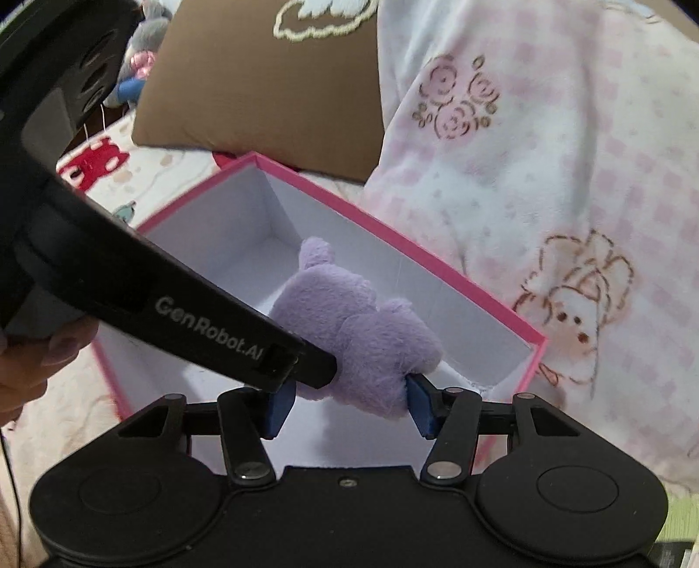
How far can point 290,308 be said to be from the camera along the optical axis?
144mm

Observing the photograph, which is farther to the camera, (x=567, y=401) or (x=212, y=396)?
(x=212, y=396)

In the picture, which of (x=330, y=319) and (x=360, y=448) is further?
(x=360, y=448)

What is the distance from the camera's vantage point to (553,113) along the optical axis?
0.164 m

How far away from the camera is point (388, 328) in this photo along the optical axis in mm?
136

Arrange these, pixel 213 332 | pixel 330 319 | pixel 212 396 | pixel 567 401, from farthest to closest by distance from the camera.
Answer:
pixel 212 396 → pixel 567 401 → pixel 330 319 → pixel 213 332

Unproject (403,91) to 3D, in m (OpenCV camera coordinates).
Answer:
(0.049, -0.188, 0.243)

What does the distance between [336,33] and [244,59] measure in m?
0.152

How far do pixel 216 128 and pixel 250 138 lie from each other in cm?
7.4

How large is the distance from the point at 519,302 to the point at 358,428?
157 mm

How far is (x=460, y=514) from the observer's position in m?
0.043

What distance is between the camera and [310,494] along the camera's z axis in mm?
50

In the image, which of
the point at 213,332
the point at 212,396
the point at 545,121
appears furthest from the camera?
the point at 212,396

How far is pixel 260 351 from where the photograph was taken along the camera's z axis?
87 mm

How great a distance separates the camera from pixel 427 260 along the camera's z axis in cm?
20.3

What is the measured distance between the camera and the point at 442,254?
226 millimetres

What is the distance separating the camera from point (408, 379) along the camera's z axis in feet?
0.421

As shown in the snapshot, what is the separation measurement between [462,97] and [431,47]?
5.4 cm

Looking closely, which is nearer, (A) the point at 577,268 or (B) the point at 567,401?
(A) the point at 577,268

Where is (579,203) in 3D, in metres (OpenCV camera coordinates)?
(0.162, -0.069, 0.177)

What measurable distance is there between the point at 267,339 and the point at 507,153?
0.698ft

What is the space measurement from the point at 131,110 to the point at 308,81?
3.072 feet

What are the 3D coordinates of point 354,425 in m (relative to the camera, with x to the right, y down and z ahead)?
(0.005, 0.098, 0.246)
